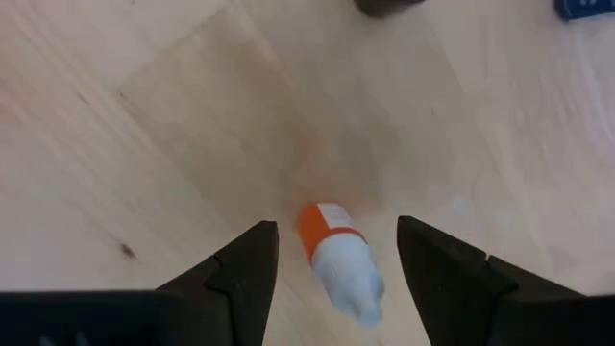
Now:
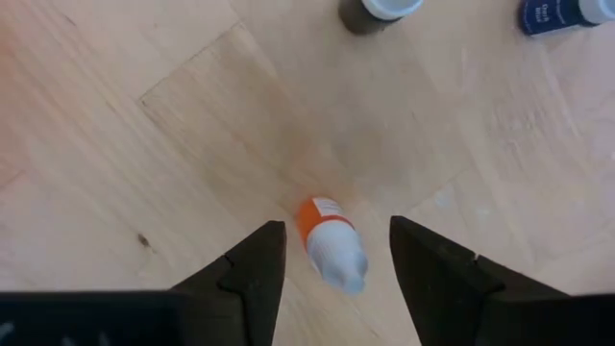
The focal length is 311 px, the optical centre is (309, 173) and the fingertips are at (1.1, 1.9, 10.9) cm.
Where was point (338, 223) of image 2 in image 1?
[349, 237]
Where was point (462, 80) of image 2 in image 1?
[489, 72]
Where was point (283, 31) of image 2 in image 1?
[286, 11]
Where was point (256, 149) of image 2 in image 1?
[251, 147]
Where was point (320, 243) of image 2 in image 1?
[329, 261]
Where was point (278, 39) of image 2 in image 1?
[279, 21]
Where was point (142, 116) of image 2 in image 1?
[120, 109]
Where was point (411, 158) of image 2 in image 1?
[428, 159]
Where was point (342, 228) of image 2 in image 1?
[354, 243]
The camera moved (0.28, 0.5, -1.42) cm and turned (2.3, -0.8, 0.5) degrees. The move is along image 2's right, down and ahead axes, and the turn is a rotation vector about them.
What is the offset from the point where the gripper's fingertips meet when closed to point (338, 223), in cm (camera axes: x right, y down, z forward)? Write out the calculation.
Match in image 1: (349, 237)
Lens distortion: small
Without the rotation = (349, 237) rotated by (-2.3, 0.8, -0.5) degrees = (354, 250)
Disparity in y = 250 - 223 = 27 px
Pixels from centre = 250 - 173 = 77 px
Depth = (focal length × move down - pixels from centre × move ahead) / disparity = (311 × 0.5 - 77 × (-1.42)) / 27 = (155.5 - (-109.34)) / 27 = 264.84 / 27 = 9.8 cm
Right of the camera = (x - centre x) × depth / focal length = (338 - 309) × 9.8 / 311 = 0.9 cm
Down from the camera = (y - centre y) × depth / focal length = (223 - 173) × 9.8 / 311 = 1.6 cm
Offset = (right, down, depth) - fingertips = (0.9, 1.6, 9.8) - (1.1, 1.9, 10.9) = (-0.2, -0.3, -1.1) cm
Between the fingers? yes
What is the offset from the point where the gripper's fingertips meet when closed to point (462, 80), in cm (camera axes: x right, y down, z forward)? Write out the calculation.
Match in image 1: (489, 72)
Lens distortion: small
Without the rotation = (489, 72) rotated by (-2.3, 0.8, -0.5) degrees = (492, 83)
Disparity in x = 492 - 462 = 30 px
Pixels from centre = 492 - 309 = 183 px
Depth = (focal length × move right - pixels from centre × move ahead) / disparity = (311 × 0.28 - 183 × (-1.42)) / 30 = (87.08 - (-259.86)) / 30 = 346.94 / 30 = 11.6 cm
Right of the camera = (x - centre x) × depth / focal length = (462 - 309) × 11.6 / 311 = 5.7 cm
Down from the camera = (y - centre y) × depth / focal length = (80 - 173) × 11.6 / 311 = -3.5 cm
Offset = (right, down, depth) - fingertips = (5.7, -3.5, 11.6) - (1.1, 1.9, 10.9) = (4.6, -5.4, 0.7) cm
Between the fingers? no
